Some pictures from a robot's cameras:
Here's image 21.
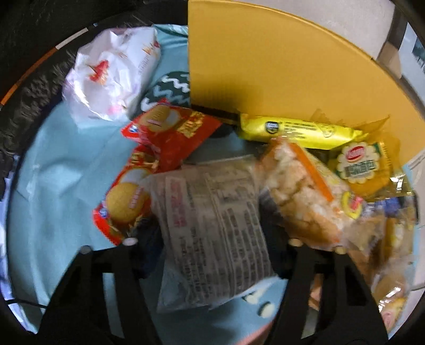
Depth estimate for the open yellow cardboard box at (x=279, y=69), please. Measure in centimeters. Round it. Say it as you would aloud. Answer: Ten centimetres.
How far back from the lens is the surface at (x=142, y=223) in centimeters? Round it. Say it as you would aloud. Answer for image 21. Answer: Eight centimetres.
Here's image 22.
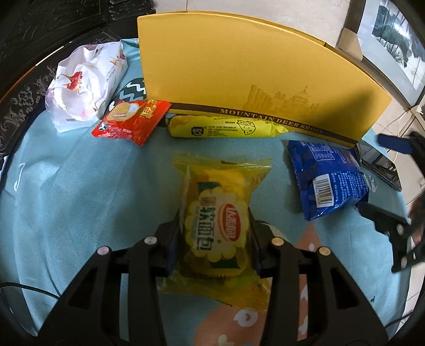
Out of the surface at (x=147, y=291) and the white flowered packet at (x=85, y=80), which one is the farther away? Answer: The white flowered packet at (x=85, y=80).
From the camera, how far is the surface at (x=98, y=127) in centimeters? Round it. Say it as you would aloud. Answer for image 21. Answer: Fifteen centimetres.
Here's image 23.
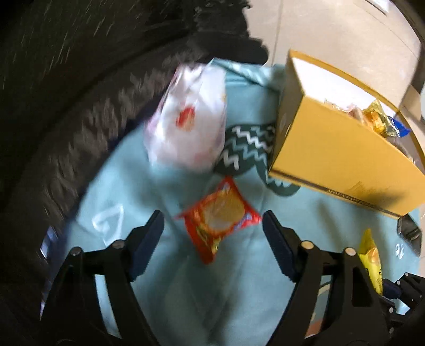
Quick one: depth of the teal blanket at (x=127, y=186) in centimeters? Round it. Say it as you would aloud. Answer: Seventeen centimetres.
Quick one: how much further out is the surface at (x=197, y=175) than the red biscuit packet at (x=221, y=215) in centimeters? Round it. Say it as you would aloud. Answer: Four centimetres.
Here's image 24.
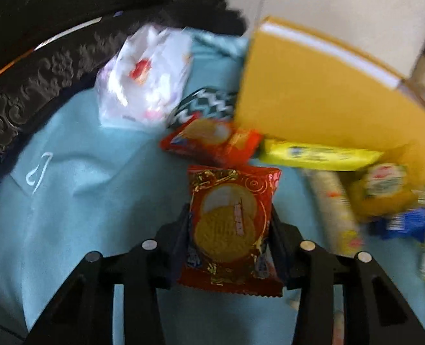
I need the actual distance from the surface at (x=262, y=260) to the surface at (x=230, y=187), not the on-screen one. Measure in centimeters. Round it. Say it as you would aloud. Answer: Four centimetres.
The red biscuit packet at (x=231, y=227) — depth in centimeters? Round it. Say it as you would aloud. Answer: Ten centimetres.
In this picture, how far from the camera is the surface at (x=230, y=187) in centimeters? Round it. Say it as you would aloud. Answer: Eleven centimetres.
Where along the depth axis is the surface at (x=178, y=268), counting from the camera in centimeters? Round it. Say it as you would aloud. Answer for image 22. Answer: Eight centimetres.
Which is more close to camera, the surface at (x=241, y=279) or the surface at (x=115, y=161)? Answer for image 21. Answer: The surface at (x=241, y=279).
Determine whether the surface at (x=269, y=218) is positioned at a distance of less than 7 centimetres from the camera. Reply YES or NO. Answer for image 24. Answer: NO.
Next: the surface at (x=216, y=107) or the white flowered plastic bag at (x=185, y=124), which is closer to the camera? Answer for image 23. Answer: The white flowered plastic bag at (x=185, y=124).
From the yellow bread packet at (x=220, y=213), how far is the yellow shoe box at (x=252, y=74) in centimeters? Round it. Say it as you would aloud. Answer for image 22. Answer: Thirteen centimetres.
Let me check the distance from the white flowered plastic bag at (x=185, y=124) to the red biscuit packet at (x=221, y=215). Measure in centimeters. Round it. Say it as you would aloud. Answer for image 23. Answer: Eleven centimetres.
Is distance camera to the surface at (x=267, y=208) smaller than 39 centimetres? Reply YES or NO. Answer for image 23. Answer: YES.
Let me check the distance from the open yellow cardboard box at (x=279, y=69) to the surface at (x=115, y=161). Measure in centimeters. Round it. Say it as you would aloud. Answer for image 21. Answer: Sixteen centimetres.
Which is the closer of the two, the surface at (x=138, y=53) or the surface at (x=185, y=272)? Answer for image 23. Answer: The surface at (x=185, y=272).
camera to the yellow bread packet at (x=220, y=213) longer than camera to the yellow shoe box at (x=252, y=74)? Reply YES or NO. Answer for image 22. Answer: NO.
